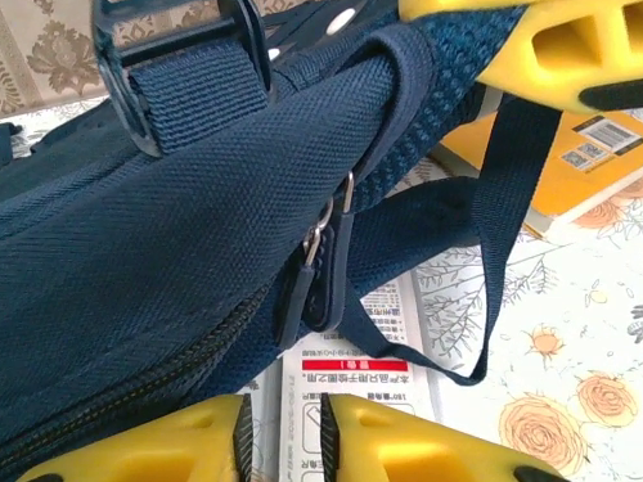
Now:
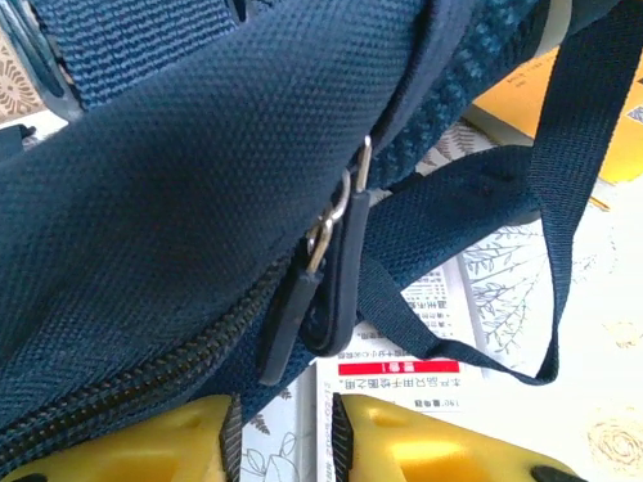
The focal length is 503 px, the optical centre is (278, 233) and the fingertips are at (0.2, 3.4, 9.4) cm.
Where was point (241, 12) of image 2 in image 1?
[267, 83]
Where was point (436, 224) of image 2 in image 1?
[394, 241]
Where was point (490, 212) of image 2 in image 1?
[441, 234]
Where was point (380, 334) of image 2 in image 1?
[340, 336]
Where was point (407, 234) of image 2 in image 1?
[368, 248]
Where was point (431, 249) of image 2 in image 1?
[389, 263]
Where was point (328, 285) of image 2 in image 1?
[324, 278]
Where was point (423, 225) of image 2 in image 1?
[383, 242]
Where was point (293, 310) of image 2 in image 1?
[298, 294]
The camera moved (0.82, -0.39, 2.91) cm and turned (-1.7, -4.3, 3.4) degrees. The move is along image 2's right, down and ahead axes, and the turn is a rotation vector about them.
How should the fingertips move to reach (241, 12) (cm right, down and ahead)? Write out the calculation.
In image 1: (267, 83)
Lens distortion: small
Without the rotation = (267, 83) rotated by (1.7, 4.3, -3.4) degrees = (295, 66)
Parallax in x = 295 - 241 = 54 px
Pixels from centre = 295 - 278 = 17 px
Depth = (focal length * move right - pixels from centre * move ahead) / parallax = (503 * 0.82 - 17 * 2.91) / 54 = (412.46 - 49.47) / 54 = 362.99 / 54 = 6.7 cm
Right of the camera = (x - centre x) * depth / focal length = (241 - 278) * 6.7 / 503 = -0.5 cm
Down from the camera = (y - centre y) * depth / focal length = (12 - 233) * 6.7 / 503 = -2.9 cm
Offset = (right, down, depth) - fingertips = (-0.5, -2.9, 6.7) - (0.2, 3.4, 9.4) = (-0.7, -6.3, -2.7) cm
If I closed now, would that point be between the fingertips? no
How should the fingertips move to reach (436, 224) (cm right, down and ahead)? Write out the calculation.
In image 1: (394, 241)
Lens distortion: small
Without the rotation = (394, 241) rotated by (1.7, 4.3, -3.4) degrees = (434, 218)
Parallax in y = 218 - 224 = -6 px, too small to triangulate
Depth ~ 25.4 cm
Right of the camera = (x - centre x) * depth / focal length = (436 - 278) * 25.4 / 503 = 8.0 cm
Down from the camera = (y - centre y) * depth / focal length = (224 - 233) * 25.4 / 503 = -0.5 cm
Offset = (right, down, depth) - fingertips = (8.0, -0.5, 25.4) - (0.2, 3.4, 9.4) = (7.8, -3.9, 16.0) cm
If I closed now, would that point be between the fingertips? no
